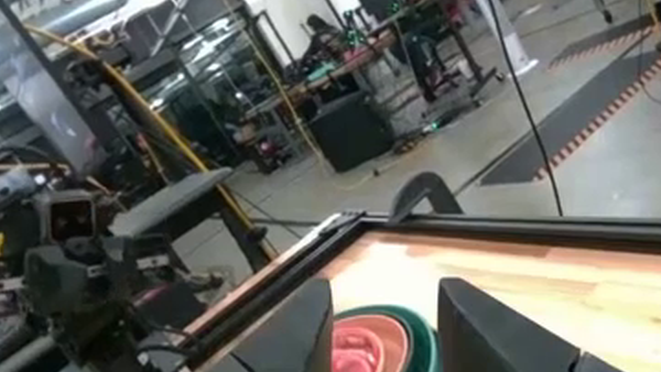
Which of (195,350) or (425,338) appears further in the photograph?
(195,350)

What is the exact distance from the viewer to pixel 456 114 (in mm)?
4416

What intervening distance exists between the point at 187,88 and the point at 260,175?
1011mm

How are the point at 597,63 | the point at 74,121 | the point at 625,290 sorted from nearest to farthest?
the point at 625,290
the point at 74,121
the point at 597,63

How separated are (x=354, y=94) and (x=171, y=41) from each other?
1.822 metres

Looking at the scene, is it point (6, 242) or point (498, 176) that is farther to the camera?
point (498, 176)

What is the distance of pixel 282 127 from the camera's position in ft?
17.676

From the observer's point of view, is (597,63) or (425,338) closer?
(425,338)

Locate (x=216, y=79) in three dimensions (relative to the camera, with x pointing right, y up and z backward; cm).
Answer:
(-100.1, 93.5, -526.2)

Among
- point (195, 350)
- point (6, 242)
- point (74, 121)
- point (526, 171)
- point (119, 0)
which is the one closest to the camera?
point (6, 242)

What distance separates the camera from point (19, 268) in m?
0.552

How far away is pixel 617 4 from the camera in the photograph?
4354mm

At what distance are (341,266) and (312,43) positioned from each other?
4.405 meters

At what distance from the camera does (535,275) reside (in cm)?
49.2

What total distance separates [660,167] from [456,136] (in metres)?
1.841

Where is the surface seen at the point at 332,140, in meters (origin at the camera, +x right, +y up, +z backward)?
(0.014, 0.353, -4.613)

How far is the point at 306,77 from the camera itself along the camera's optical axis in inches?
197.02

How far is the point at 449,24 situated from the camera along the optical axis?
166.97 inches

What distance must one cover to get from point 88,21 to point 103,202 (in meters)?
4.824

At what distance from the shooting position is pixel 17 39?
3.372 ft

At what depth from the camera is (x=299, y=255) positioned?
84.4 cm

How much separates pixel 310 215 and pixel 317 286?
3942 mm

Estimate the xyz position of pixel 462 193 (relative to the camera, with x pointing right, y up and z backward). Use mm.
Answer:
(669, -38, -3007)
